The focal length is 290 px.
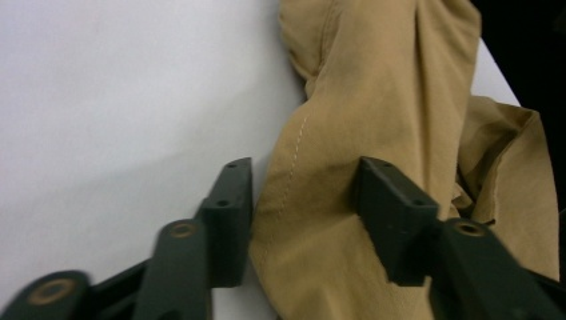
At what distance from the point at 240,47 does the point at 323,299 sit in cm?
12.2

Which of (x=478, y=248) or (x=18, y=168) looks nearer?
(x=478, y=248)

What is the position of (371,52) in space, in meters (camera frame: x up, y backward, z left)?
(0.040, -0.107, -0.033)

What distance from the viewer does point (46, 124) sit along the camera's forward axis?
0.309 ft

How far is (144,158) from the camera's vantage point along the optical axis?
10.8cm

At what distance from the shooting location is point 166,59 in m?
0.124

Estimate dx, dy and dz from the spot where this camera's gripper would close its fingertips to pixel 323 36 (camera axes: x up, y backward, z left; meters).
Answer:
(0.060, -0.009, -0.008)

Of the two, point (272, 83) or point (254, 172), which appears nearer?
point (254, 172)

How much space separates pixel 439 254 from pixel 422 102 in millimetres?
85

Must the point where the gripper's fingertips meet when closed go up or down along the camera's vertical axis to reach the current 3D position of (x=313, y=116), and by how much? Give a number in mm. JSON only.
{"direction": "up", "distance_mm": 22}

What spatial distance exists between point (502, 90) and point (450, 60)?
10.51 inches

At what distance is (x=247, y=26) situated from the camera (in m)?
0.155

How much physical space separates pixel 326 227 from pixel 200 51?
0.097 metres

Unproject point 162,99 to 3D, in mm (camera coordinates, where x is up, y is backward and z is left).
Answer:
(25, -118, 49)

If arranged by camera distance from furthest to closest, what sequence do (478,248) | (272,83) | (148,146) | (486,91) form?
(486,91)
(272,83)
(148,146)
(478,248)

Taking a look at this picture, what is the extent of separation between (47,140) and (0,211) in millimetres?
24

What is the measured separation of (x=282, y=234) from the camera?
0.318ft

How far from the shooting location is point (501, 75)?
0.354 metres

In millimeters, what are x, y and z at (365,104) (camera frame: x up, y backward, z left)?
(20, -102, -29)

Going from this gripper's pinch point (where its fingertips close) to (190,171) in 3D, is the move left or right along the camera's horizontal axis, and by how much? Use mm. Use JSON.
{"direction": "left", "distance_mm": 47}

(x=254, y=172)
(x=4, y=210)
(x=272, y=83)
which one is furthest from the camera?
(x=272, y=83)

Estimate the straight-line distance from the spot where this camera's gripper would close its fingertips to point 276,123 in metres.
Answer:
0.046

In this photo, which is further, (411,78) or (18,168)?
(411,78)

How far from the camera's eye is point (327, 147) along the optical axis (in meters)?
0.097

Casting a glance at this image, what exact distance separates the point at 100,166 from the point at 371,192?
0.300ft

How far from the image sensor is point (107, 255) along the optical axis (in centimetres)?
9.4

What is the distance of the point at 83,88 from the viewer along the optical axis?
10.3cm
